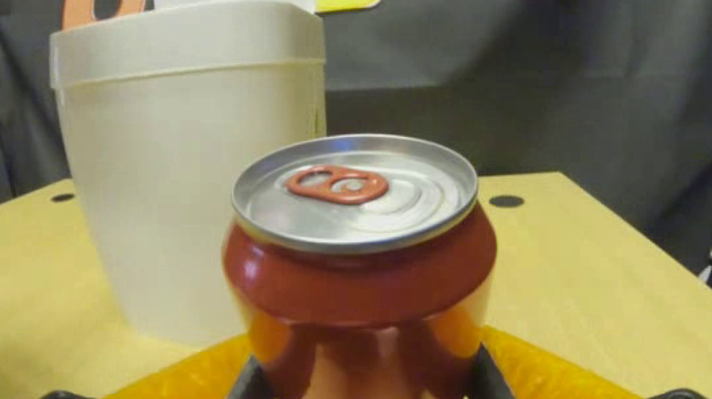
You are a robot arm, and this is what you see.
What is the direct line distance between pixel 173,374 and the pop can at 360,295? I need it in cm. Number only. 7.5
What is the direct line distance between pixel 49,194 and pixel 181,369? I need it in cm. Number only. 98.7
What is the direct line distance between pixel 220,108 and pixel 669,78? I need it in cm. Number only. 79.1
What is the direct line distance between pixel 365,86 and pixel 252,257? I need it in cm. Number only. 70.7
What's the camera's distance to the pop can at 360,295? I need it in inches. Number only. 3.2
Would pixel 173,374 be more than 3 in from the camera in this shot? Yep
